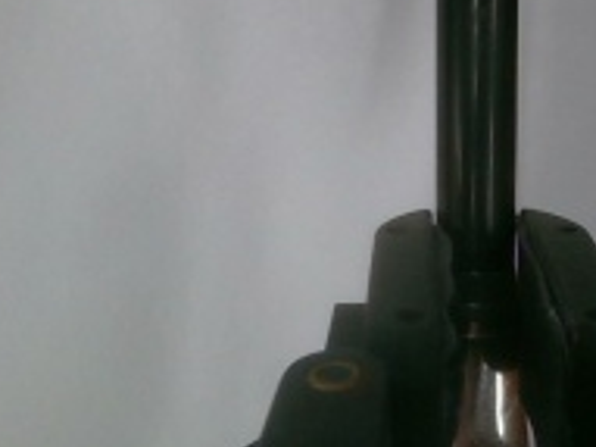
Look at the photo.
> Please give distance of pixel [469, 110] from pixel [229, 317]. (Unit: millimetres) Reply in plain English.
distance from pixel [469, 110] to pixel [229, 317] is roughly 128 mm
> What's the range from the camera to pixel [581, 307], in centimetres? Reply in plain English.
Pixel [581, 307] sits 7.4 cm from the camera.
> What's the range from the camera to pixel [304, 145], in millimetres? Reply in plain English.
The estimated depth of pixel [304, 145] from the camera is 204 mm.
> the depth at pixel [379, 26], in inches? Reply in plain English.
In this image, the depth of pixel [379, 26] is roughly 8.3 in.
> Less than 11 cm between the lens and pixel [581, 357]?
Yes
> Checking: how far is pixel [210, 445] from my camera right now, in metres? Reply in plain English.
In camera coordinates, pixel [210, 445] has a depth of 0.187 m.
